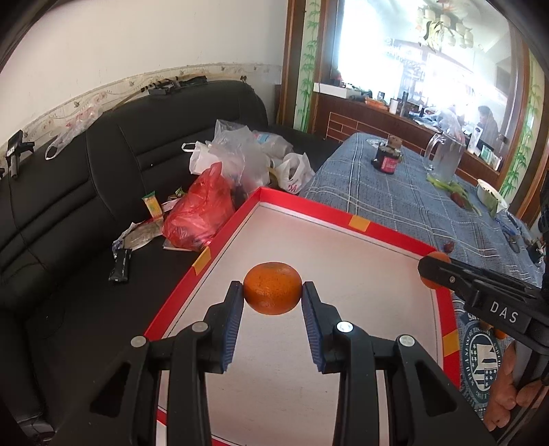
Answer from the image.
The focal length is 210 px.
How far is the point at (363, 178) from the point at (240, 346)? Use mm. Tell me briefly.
Around 374 mm.

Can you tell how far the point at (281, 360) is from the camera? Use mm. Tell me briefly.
140 mm, roughly.

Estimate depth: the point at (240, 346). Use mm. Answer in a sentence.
I'd say 144 mm.

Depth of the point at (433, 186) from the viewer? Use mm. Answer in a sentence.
I'd say 433 mm.

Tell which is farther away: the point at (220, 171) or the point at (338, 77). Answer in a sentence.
The point at (338, 77) is the farther one.

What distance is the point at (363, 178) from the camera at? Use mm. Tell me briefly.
Close to 387 mm.

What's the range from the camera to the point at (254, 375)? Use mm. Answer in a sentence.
Its depth is about 129 mm.

